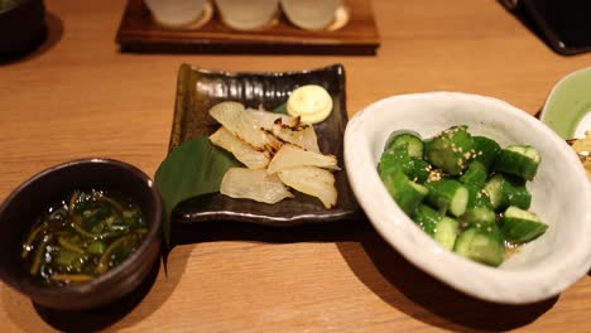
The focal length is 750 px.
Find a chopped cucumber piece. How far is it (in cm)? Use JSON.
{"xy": [450, 149], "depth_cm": 49.6}
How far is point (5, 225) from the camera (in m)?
0.444
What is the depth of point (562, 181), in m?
0.483
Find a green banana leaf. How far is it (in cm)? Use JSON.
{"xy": [190, 175], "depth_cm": 51.0}
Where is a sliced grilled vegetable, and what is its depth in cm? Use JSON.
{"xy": [254, 186], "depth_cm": 51.8}
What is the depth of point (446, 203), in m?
0.476
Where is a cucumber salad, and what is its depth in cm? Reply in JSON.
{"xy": [464, 191], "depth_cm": 47.8}
